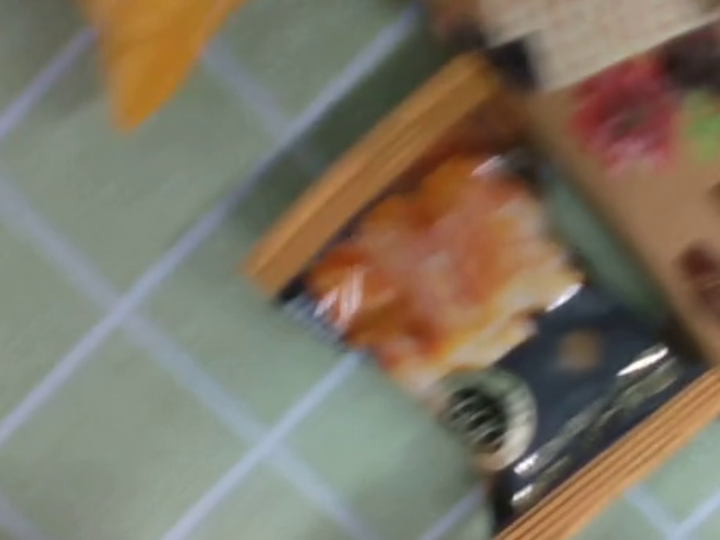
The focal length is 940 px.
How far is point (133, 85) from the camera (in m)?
0.171
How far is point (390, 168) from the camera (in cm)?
18.4
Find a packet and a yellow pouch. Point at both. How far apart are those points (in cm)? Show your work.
Packet: pixel (423, 257), depth ≈ 18.4 cm
Yellow pouch: pixel (154, 39), depth ≈ 16.7 cm
Gap in the image plane ≈ 5.8 cm
Depth gap = 18.4 - 16.7 = 1.7 cm
Distance = √(gap in the image plane² + depth gap²) = √(5.8² + 1.7²) = 6.0 cm
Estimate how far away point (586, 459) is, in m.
0.193
